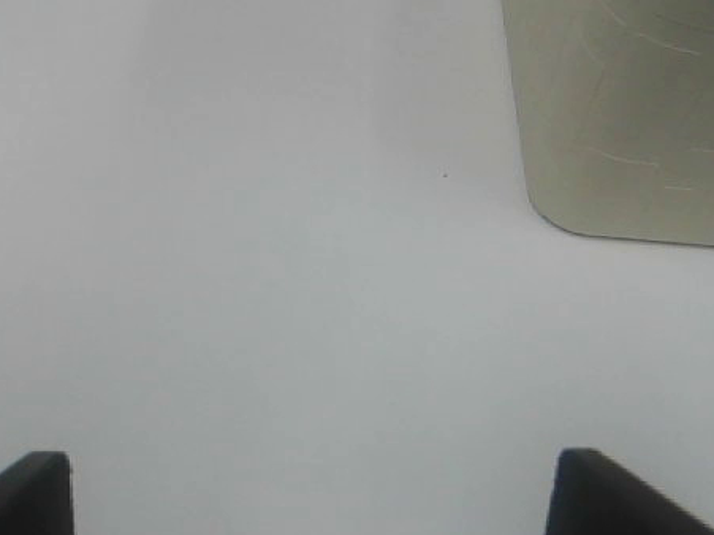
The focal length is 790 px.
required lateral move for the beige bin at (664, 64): right
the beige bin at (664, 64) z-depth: 0.325 m
